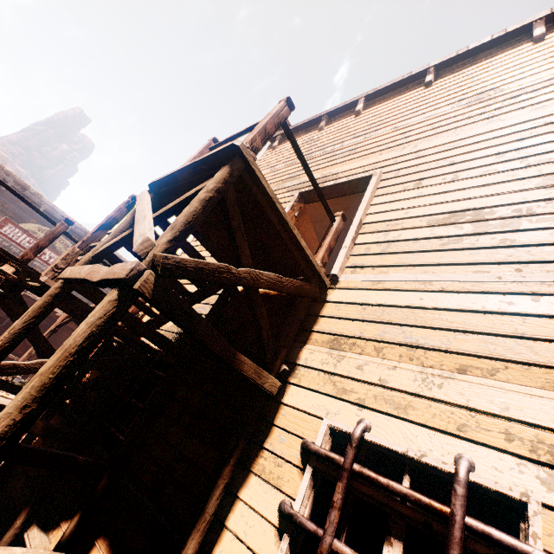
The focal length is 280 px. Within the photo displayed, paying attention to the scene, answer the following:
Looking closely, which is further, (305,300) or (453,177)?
(453,177)

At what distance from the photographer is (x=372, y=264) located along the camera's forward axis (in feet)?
11.3

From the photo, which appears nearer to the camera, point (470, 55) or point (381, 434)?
point (381, 434)

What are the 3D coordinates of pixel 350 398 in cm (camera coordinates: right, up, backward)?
(66, -110, -251)

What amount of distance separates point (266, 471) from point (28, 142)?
111516mm

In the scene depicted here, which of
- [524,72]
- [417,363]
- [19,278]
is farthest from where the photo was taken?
[524,72]

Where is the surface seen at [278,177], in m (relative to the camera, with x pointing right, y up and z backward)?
(0.03, 2.59, -7.19)

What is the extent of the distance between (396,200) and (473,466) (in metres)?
3.29

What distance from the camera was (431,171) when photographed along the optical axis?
13.4ft

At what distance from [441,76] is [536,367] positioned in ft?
22.3

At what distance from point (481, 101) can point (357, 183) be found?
2380 millimetres

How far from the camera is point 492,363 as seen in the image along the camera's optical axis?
7.03 ft

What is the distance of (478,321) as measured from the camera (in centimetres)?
239

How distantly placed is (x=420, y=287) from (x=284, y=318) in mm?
1642

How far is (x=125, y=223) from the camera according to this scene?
3064 mm

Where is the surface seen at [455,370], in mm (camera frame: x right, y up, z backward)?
(1447, -753, -2242)

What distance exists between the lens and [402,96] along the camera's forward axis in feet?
21.2

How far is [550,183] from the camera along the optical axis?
9.53 feet

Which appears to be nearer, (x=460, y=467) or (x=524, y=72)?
(x=460, y=467)

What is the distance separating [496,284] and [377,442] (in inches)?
69.2

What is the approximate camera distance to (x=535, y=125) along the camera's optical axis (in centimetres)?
360

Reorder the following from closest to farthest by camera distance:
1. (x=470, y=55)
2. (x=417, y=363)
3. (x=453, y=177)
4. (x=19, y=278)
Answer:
(x=417, y=363)
(x=19, y=278)
(x=453, y=177)
(x=470, y=55)

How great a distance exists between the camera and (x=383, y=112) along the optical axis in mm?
6457
